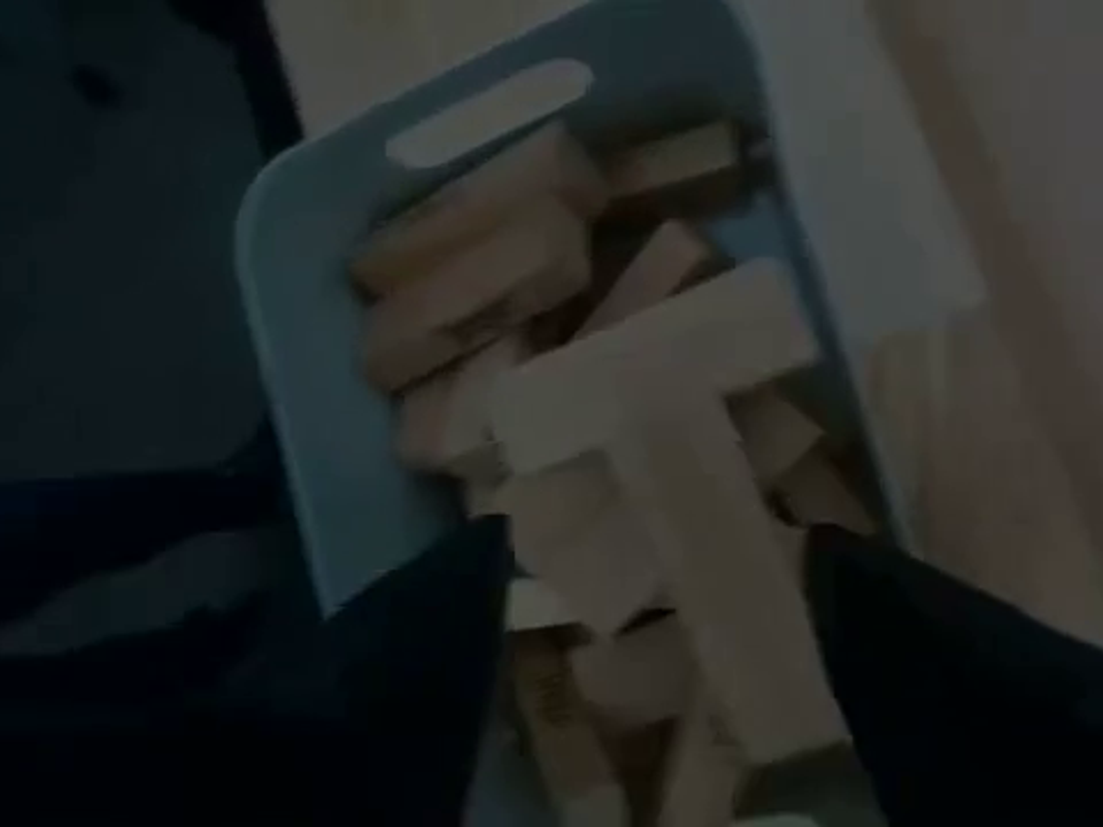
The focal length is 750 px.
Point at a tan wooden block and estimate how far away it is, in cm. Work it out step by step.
Position in the image: (545, 168)
Opposite edges: (369, 291), (590, 158)
Size in pixels = √((590 − 369)² + (291 − 158)²) = 258 px
Real size ≈ 7.5 cm
Depth = focal length × real size / size in pixels = 750 × 7.5 / 258 = 21.8 cm
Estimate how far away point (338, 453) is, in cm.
20.3
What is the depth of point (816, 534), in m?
0.10
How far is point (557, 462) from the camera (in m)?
0.19
